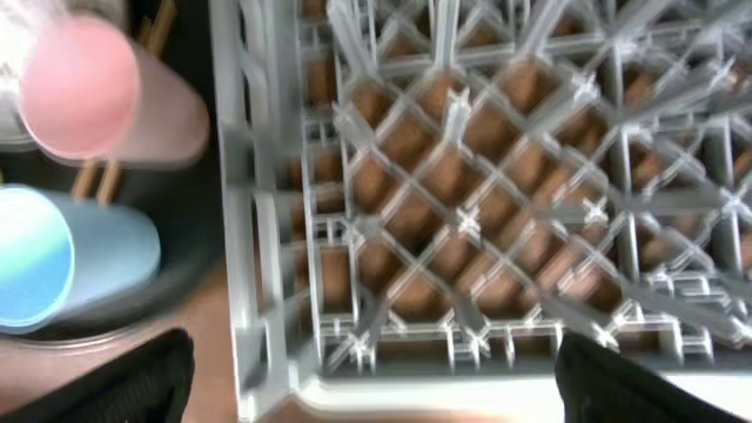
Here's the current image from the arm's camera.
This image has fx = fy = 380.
If a scanner read this picture from top to bottom, which of the blue cup at x=79, y=248 or the pink cup at x=108, y=106 would get scanned last?
(a) the pink cup
(b) the blue cup
Answer:
b
Suppose the image were accidentally flipped left-to-right. On which side of centre would the blue cup at x=79, y=248 then be, left or right?
(a) right
(b) left
Answer:
a
